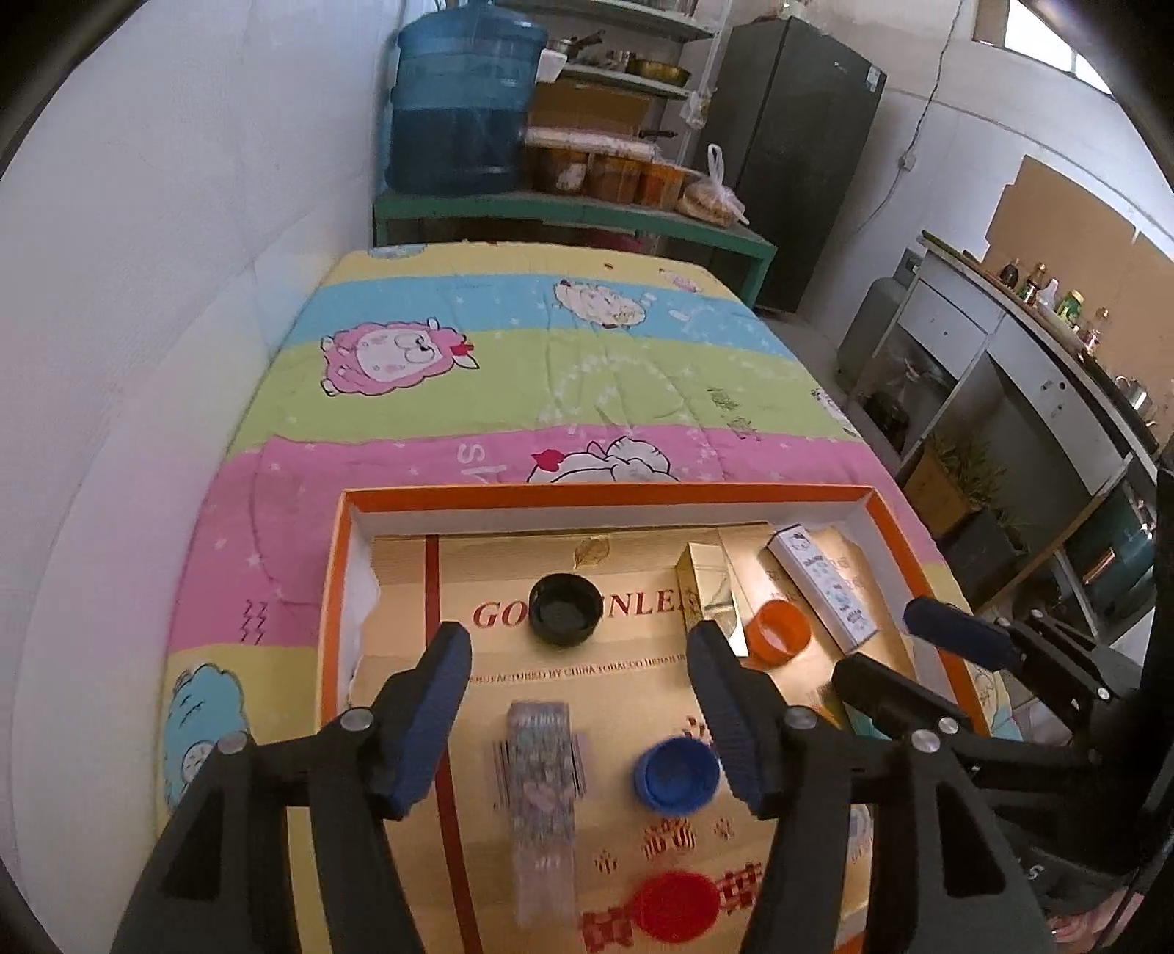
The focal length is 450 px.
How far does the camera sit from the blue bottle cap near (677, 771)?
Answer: ~143 millimeters.
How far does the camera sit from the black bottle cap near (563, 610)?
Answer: ~187 millimeters.
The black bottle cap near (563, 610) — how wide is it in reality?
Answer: ~30 millimeters.
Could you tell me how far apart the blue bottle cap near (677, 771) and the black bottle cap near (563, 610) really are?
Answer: ~81 millimeters.
